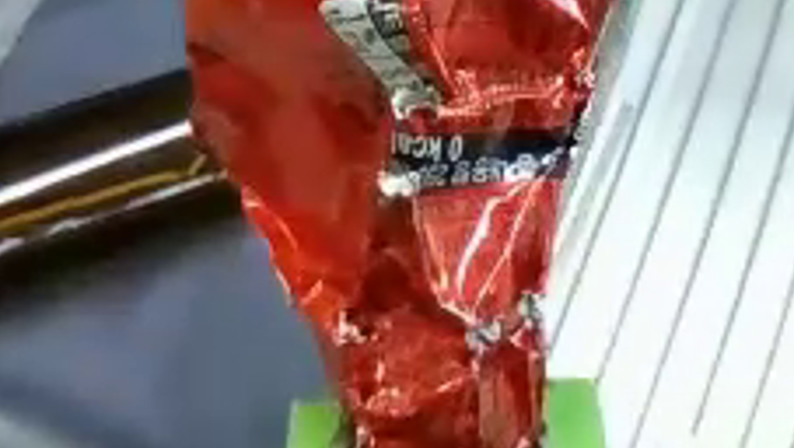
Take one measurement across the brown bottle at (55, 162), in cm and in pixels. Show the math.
Actual span ≈ 4.3 cm
Opposite edges: (40, 114), (80, 241)
Span in the image = √((80 − 40)² + (241 − 114)²) = 133 px
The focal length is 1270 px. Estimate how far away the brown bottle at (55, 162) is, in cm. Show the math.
Distance = focal length × actual span ÷ span in the image = 1270 × 4.3 ÷ 133 = 41.1 cm
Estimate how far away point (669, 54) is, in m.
0.689
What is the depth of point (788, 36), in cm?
72.0
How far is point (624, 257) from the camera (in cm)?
64.3
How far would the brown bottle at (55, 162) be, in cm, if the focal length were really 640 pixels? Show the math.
Distance = focal length × actual span ÷ span in the image = 640 × 4.3 ÷ 133 = 20.7 cm
